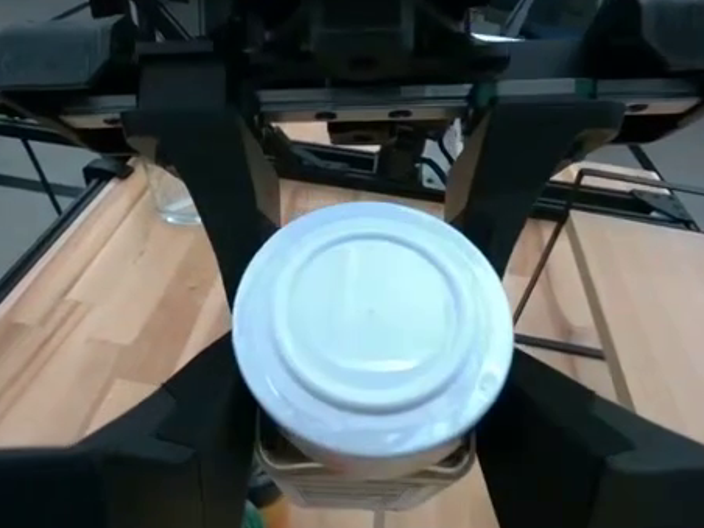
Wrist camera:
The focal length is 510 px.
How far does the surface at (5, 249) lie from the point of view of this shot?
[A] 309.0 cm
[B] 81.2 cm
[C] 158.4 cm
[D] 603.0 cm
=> [C]
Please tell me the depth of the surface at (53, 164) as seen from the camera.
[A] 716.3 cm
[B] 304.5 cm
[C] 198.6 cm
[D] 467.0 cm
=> [C]
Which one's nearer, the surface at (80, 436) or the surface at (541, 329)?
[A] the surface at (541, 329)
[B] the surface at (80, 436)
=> [B]
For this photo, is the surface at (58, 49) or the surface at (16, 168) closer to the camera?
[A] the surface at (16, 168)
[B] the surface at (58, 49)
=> [B]
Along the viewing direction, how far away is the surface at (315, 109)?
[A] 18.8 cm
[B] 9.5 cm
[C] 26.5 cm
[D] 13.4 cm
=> [D]
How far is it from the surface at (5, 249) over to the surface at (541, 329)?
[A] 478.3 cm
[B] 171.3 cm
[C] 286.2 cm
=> [B]
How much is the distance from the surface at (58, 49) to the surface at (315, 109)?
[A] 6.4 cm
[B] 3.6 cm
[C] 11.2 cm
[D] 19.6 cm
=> [A]
